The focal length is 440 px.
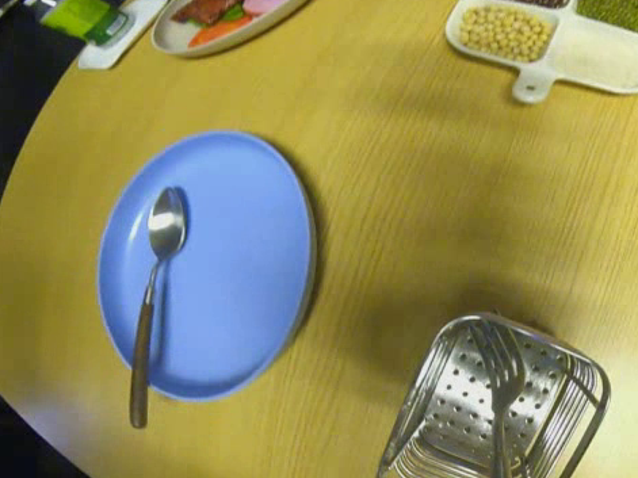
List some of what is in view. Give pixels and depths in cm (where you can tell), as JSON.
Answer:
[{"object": "round blue plate", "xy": [252, 275], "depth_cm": 31.2}, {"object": "divided bean tray", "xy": [561, 25], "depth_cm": 25.9}, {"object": "wire cutlery holder", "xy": [477, 424]}]

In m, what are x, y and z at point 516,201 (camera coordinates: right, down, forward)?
(0.119, -0.030, 0.256)

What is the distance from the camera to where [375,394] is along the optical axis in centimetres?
26.1

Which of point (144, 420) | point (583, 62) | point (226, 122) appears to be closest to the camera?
point (583, 62)

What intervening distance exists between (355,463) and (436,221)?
0.189 metres

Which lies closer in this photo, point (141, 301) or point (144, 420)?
point (144, 420)

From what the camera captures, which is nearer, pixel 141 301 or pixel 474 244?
pixel 474 244

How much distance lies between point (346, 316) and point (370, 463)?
11.2cm

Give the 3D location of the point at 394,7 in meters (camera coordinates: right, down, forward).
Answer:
(0.041, -0.237, 0.341)

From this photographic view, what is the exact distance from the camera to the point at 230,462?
29.6cm

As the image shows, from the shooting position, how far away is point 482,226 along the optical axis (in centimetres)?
26.1

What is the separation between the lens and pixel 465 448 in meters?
0.220

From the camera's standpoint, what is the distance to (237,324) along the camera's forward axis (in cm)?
30.8

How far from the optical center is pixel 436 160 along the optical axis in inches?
11.20

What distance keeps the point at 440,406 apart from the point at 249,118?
29.2cm

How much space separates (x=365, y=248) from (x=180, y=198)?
169 millimetres

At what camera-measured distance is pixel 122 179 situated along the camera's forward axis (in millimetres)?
411

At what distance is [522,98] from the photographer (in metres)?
0.251
